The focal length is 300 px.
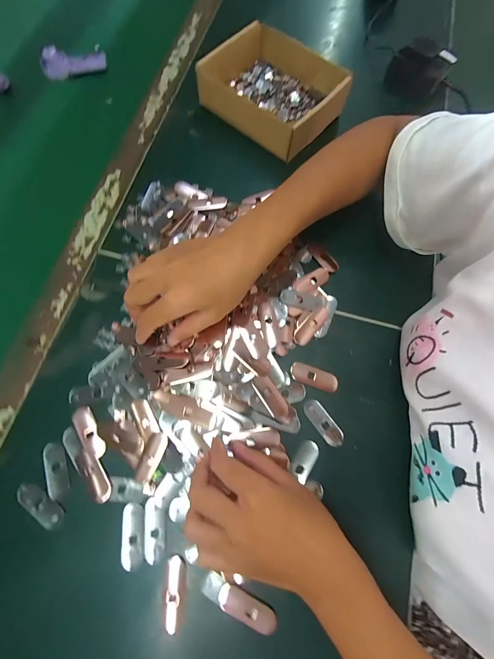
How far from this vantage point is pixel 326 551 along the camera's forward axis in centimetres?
22.7

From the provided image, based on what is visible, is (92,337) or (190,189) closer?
(92,337)

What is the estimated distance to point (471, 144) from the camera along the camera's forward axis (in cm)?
24.0

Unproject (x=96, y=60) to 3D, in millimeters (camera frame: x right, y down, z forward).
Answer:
(-230, -410, 461)

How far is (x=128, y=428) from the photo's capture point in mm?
298

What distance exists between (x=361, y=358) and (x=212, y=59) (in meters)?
0.45

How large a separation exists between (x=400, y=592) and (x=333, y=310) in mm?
260

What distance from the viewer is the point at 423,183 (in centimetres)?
27.7

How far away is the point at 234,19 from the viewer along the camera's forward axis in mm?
962

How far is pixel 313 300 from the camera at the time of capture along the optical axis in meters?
0.34

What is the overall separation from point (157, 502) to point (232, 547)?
89mm

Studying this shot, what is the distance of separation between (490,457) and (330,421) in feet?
0.43

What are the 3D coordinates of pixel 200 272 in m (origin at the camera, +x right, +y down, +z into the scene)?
(-0.040, -0.050, 0.261)

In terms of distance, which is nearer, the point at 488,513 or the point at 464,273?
the point at 488,513

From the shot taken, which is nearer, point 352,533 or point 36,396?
point 352,533

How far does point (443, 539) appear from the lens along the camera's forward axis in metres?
0.23

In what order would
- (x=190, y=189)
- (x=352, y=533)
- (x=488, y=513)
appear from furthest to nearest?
(x=190, y=189) → (x=352, y=533) → (x=488, y=513)

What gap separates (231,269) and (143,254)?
147 millimetres

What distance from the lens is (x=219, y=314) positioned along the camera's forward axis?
0.28 m

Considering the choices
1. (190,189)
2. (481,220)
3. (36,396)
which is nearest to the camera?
(481,220)

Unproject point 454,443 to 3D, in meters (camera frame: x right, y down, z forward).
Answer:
(0.156, 0.086, 0.228)

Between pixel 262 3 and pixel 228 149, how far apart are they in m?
0.91

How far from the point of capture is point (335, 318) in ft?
1.13
